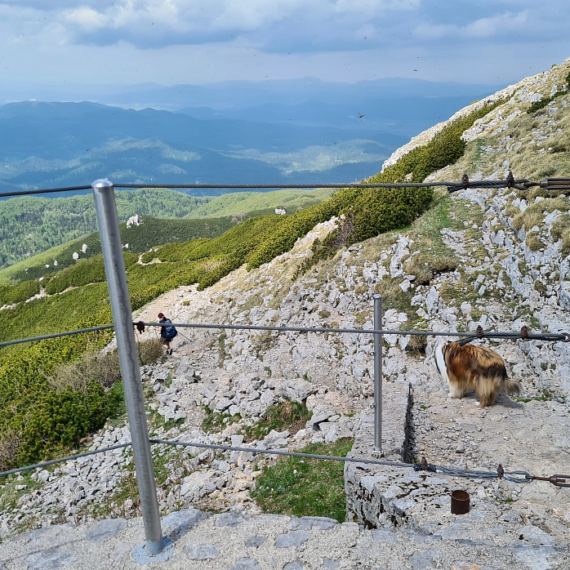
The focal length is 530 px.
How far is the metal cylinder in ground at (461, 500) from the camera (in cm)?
431.2
